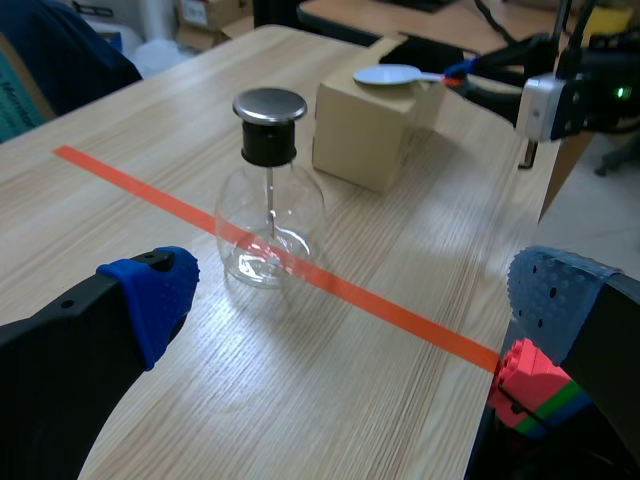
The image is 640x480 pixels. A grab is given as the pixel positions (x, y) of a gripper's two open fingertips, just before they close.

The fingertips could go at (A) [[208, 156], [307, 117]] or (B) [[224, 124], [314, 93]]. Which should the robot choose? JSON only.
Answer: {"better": "A", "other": "slips"}

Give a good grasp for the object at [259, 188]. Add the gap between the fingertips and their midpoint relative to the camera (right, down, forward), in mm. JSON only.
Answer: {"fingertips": [[224, 136], [315, 155]], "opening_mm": 68, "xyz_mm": [-38, -72, 278]}

